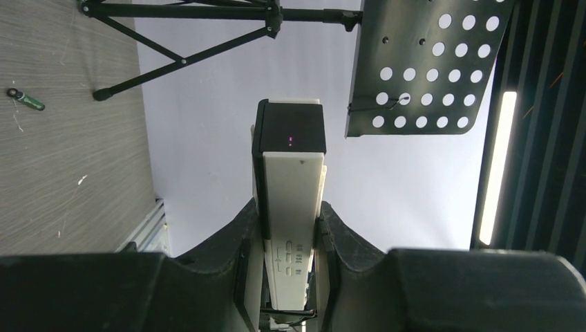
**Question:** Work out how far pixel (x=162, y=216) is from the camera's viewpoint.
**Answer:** 79.6 centimeters.

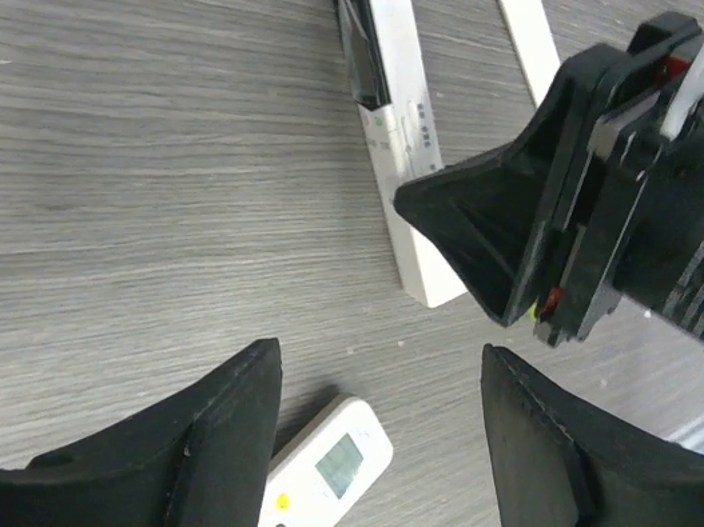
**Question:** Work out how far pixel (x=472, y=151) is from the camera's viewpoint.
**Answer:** 31.7 centimeters.

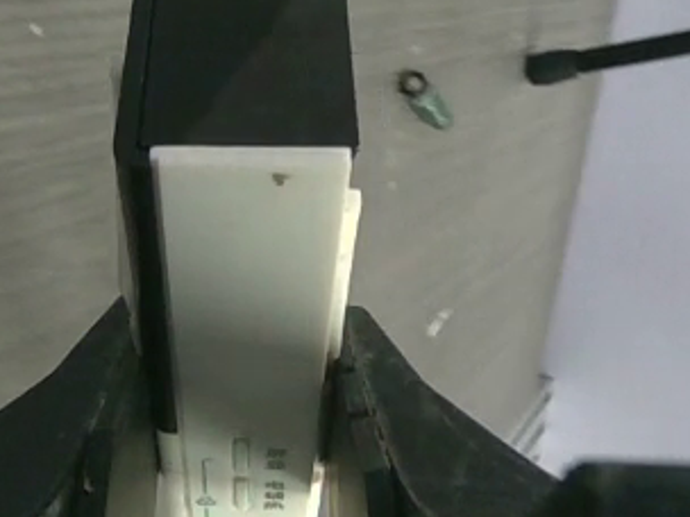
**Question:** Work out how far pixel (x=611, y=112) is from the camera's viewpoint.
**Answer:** 73.9 centimeters.

